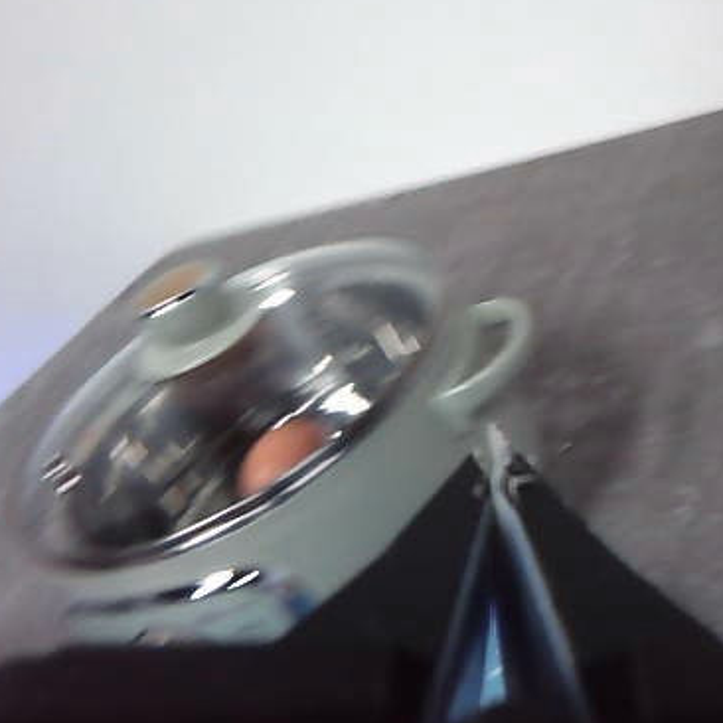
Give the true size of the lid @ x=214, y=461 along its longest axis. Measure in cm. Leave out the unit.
22.6
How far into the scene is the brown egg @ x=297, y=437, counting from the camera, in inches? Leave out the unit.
18.9
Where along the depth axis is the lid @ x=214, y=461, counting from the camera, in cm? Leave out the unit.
49.6
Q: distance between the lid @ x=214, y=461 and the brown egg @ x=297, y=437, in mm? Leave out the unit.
55
